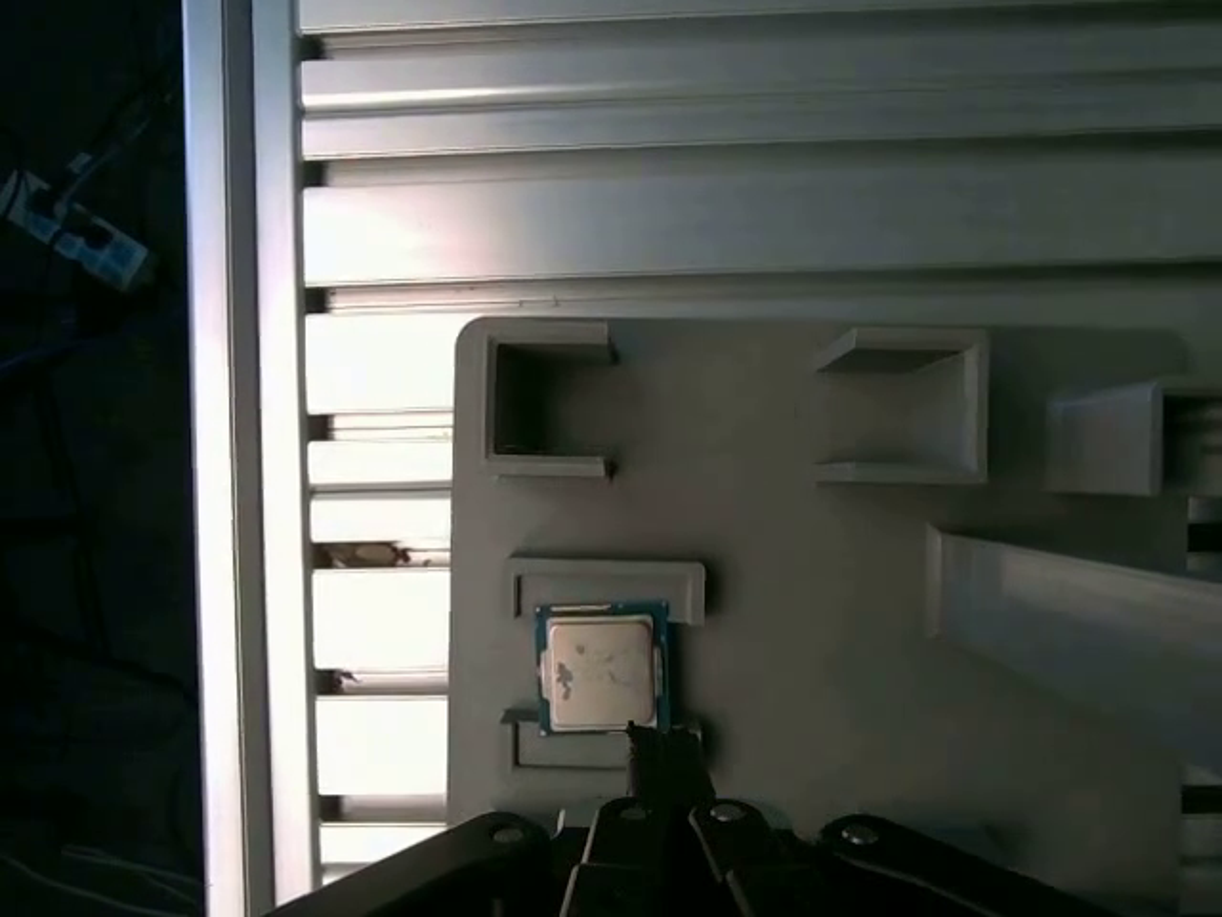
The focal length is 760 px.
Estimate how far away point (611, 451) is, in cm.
22.3
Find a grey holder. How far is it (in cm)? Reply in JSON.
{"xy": [909, 396], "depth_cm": 21.9}
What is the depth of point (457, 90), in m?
0.23
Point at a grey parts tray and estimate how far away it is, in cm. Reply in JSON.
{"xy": [833, 711], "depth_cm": 22.3}
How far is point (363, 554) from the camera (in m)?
0.23
